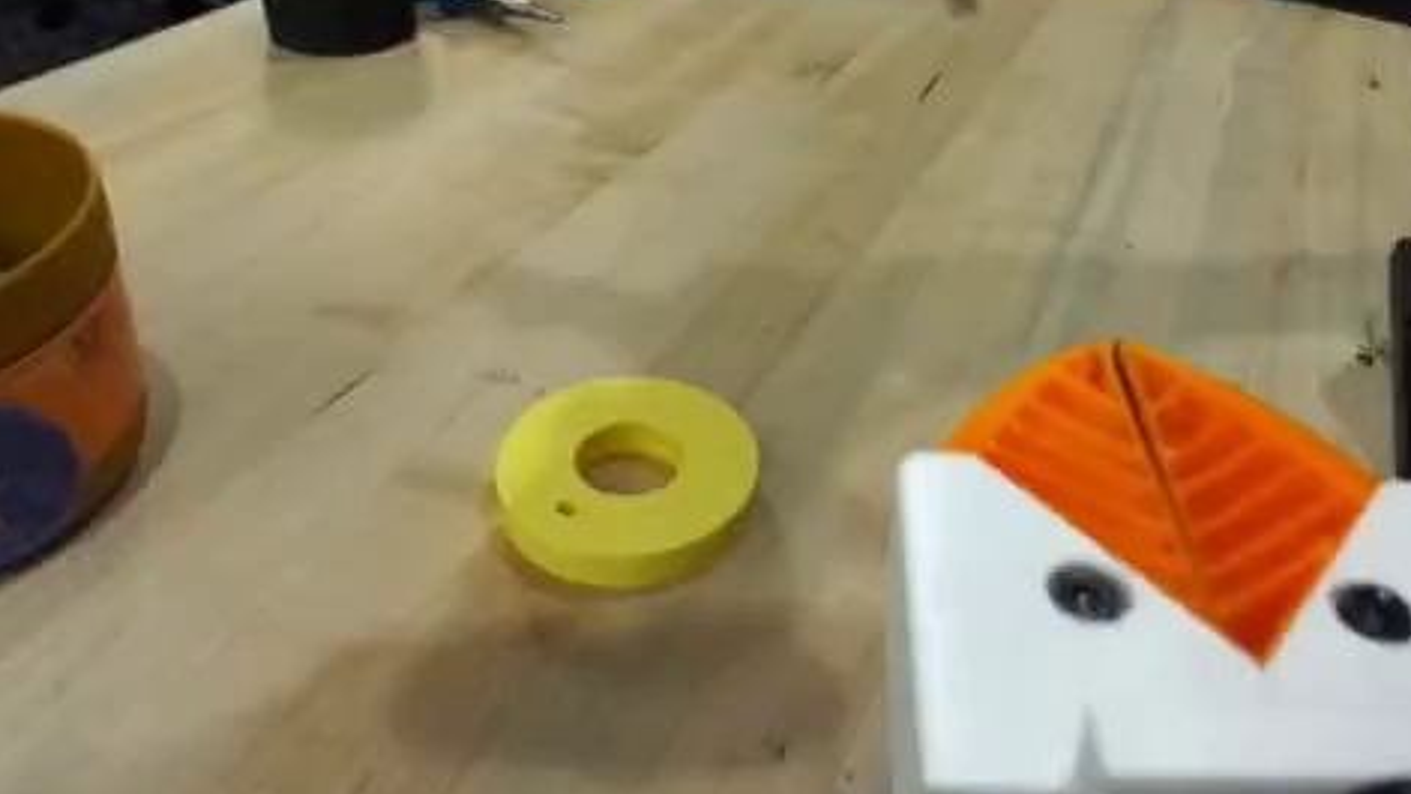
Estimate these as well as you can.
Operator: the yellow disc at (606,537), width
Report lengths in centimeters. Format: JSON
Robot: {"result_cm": 8.5}
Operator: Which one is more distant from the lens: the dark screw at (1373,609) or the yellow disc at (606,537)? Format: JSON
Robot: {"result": "yellow disc"}
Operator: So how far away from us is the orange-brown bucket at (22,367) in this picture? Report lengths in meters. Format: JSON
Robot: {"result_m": 0.299}
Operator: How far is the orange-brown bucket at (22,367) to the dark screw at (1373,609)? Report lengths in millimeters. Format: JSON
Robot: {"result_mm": 338}
